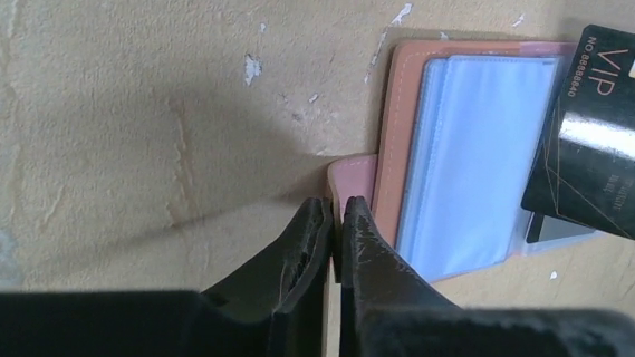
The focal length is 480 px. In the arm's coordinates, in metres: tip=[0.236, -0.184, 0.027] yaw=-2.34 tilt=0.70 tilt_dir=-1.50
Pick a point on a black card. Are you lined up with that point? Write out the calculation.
Black card: at (622, 128)
Going straight down, the gripper lands at: (312, 183)
Offset right in the picture ~ 0.122 m
Offset up in the picture ~ 0.009 m
Picture right, in the arm's axes = (cos(yaw), sin(yaw)) = (cos(-2.34), sin(-2.34)) = (-0.696, -0.718)
Picture up, in the arm's axes = (-sin(yaw), cos(yaw)) = (0.718, -0.696)
Move = offset right * picture right + offset up * picture up = 0.122 * (-0.696, -0.718) + 0.009 * (0.718, -0.696) = (-0.078, -0.094) m
Goal = tip + move = (0.236, -0.184) + (-0.078, -0.094) = (0.158, -0.278) m
Length of the move = sqrt((-0.078)**2 + (-0.094)**2) = 0.122 m
Lined up (within 0.02 m)? 0.122 >= 0.02, so no
